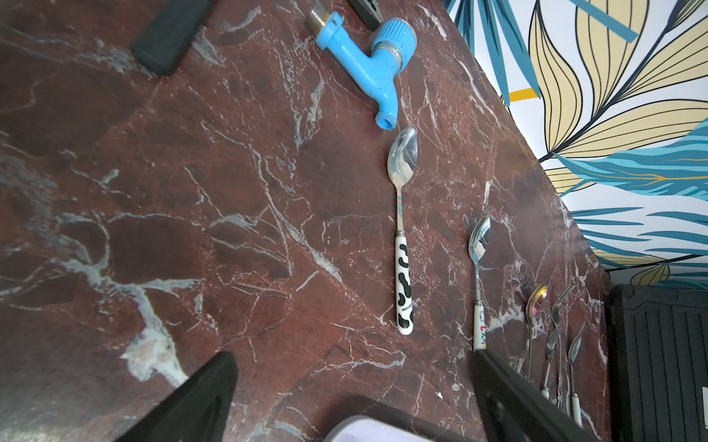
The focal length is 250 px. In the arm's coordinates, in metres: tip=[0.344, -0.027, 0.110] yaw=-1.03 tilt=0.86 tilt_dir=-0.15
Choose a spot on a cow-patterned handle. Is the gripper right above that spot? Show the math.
Cow-patterned handle: at (404, 300)
Going straight down, the gripper lands at: (271, 317)
Error right in the image ≈ 0.113 m
Error up in the image ≈ 0.002 m
Image right, in the arm's axes = (cos(yaw), sin(yaw)) = (cos(-1.03), sin(-1.03)) = (0.515, -0.857)
Image up, in the arm's axes = (-sin(yaw), cos(yaw)) = (0.857, 0.515)
Move = error right × image right + error up × image up = 0.113 × (0.515, -0.857) + 0.002 × (0.857, 0.515) = (0.060, -0.096) m
New position = tip + move = (0.344, -0.027) + (0.060, -0.096) = (0.404, -0.123) m
Distance to move = √(0.060² + (-0.096)²) = 0.113 m
Lined up (within 0.02 m)? 0.113 ≥ 0.02, so no
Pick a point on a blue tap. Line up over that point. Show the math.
Blue tap: at (372, 71)
Going straight down, the gripper lands at: (271, 317)
Error right in the image ≈ 0.072 m
Error up in the image ≈ 0.189 m
Image right, in the arm's axes = (cos(yaw), sin(yaw)) = (cos(-1.03), sin(-1.03)) = (0.515, -0.857)
Image up, in the arm's axes = (-sin(yaw), cos(yaw)) = (0.857, 0.515)
Move = error right × image right + error up × image up = 0.072 × (0.515, -0.857) + 0.189 × (0.857, 0.515) = (0.199, 0.036) m
New position = tip + move = (0.344, -0.027) + (0.199, 0.036) = (0.543, 0.009) m
Distance to move = √(0.199² + 0.036²) = 0.202 m
Lined up before the move (within 0.02 m)? 0.202 ≥ 0.02, so no
